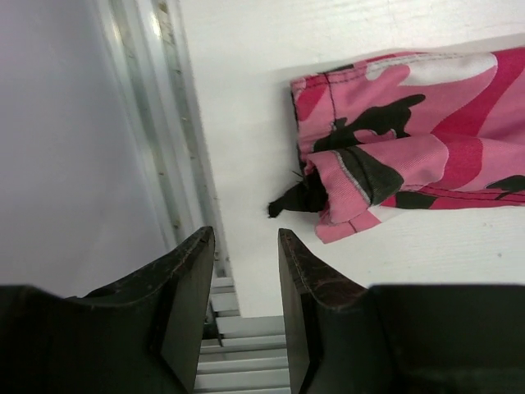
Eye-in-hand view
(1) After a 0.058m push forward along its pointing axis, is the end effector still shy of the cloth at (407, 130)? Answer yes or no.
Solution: yes
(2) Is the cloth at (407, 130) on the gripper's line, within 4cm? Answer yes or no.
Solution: no
